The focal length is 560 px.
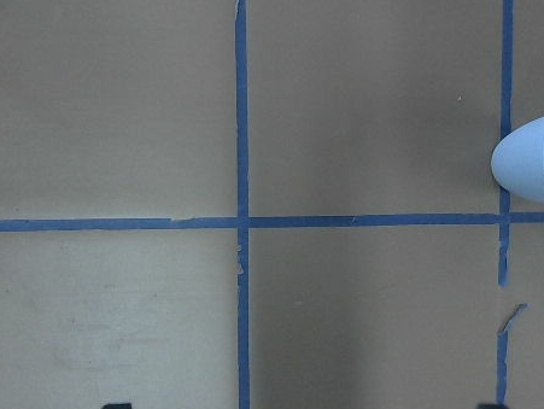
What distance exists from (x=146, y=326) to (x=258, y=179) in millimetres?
167

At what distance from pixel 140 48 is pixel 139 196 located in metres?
0.13

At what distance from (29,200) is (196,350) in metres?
0.20

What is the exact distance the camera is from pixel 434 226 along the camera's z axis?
518 mm

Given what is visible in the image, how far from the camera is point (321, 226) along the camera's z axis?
0.51m

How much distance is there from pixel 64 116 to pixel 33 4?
0.327 feet

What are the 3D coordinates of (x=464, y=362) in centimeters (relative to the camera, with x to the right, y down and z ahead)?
(18.0, 14.7, 52.3)

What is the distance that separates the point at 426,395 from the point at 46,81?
1.461 feet

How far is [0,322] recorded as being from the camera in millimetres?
488

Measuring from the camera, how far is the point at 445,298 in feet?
1.71

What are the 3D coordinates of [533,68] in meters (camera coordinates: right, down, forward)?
(0.239, -0.125, 0.521)

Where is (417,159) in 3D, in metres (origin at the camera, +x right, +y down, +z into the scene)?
(0.133, -0.041, 0.515)

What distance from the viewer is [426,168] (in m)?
0.52

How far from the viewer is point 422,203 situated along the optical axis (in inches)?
20.32

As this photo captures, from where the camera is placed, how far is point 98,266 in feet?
1.62

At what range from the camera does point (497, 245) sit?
52.3 centimetres

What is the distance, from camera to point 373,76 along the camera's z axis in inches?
20.05

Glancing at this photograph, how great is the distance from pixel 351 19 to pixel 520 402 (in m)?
0.39
